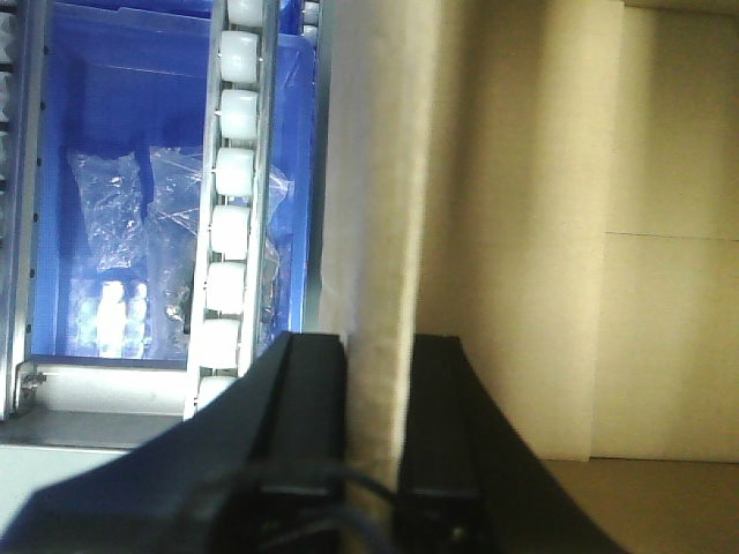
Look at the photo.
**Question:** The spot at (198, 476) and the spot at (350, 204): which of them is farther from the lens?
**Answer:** the spot at (350, 204)

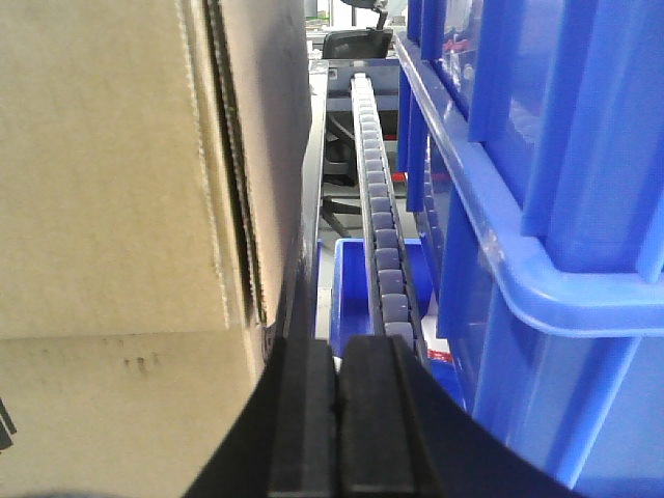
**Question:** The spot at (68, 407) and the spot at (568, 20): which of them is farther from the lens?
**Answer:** the spot at (68, 407)

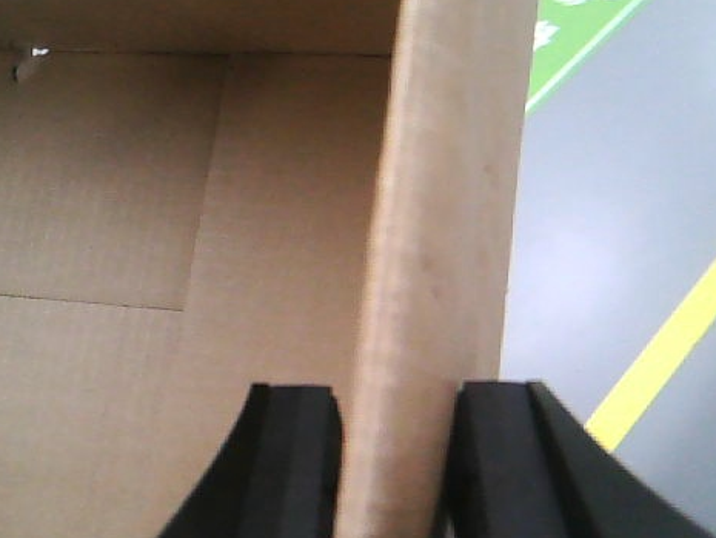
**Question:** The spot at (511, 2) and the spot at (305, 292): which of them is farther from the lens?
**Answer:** the spot at (305, 292)

